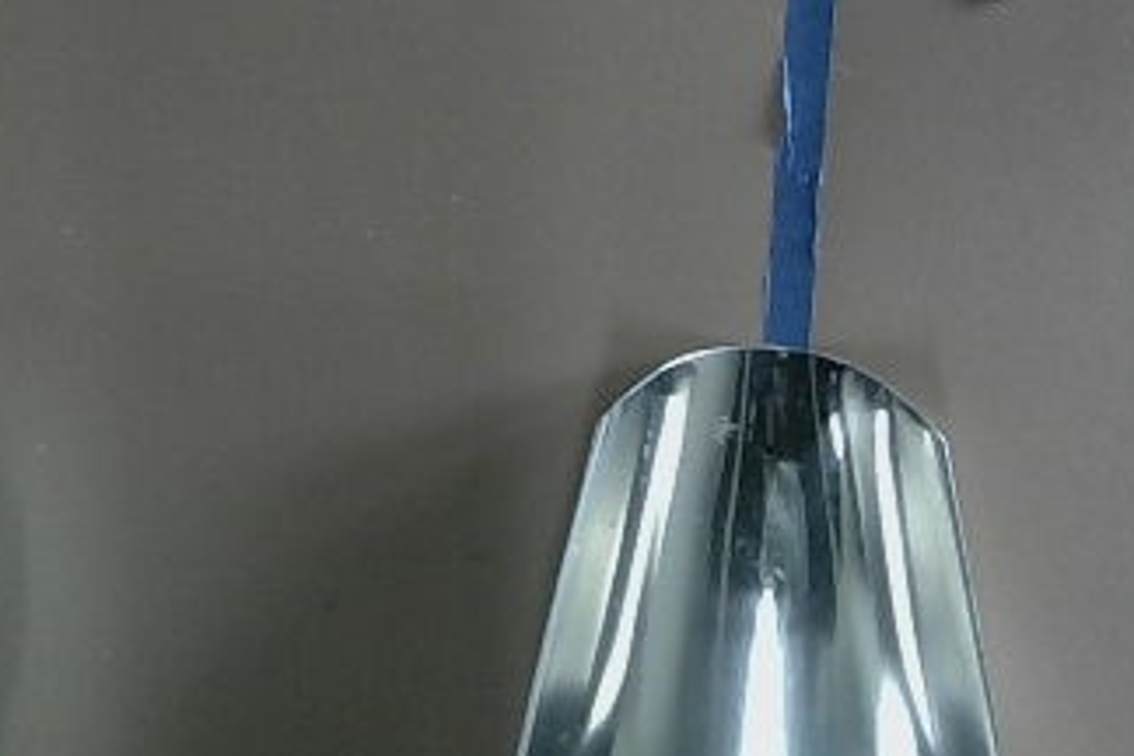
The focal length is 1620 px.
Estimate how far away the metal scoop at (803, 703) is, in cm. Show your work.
Real size ~ 9.2 cm
Edge pixels: (530, 703), (985, 703)
Apparent size = 985 - 530 = 455 px
Depth = focal length * real size / apparent size = 1620 * 9.2 / 455 = 32.8 cm
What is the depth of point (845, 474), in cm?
33.3
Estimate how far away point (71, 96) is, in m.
0.34
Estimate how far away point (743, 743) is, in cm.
32.3
